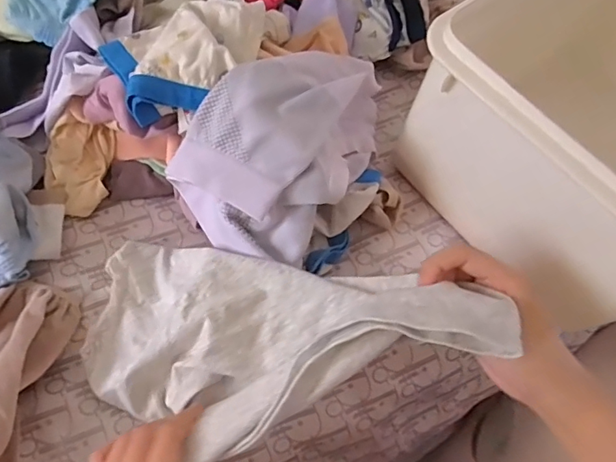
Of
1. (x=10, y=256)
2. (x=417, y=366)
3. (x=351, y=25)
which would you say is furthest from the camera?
(x=351, y=25)

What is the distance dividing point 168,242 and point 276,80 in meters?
0.184

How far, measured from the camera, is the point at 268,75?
40.4 cm

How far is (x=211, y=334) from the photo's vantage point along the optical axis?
36.7 centimetres

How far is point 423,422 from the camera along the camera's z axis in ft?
1.600

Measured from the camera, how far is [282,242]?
16.37 inches

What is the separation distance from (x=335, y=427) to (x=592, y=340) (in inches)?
11.64

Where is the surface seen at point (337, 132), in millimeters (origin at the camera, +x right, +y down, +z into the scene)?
(26, -93, 452)

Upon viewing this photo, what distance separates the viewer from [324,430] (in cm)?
43.0

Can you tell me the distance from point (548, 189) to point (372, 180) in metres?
0.151

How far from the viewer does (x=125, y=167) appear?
472mm

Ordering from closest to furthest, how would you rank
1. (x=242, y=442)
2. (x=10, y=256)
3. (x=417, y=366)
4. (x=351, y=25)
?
1. (x=242, y=442)
2. (x=10, y=256)
3. (x=417, y=366)
4. (x=351, y=25)

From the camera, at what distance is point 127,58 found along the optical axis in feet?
1.367

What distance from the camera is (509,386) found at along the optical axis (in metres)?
0.368

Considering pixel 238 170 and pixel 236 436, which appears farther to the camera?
pixel 238 170

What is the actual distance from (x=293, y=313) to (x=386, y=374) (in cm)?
11.9

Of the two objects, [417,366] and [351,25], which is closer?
[417,366]

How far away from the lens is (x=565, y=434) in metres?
0.358

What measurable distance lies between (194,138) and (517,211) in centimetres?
27.3

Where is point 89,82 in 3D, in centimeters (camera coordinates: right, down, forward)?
(-20.7, -14.2, 43.0)

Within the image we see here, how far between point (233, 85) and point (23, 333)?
0.264m

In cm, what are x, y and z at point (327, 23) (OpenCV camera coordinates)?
(1.9, -22.3, 51.1)

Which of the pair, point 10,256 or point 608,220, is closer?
point 608,220
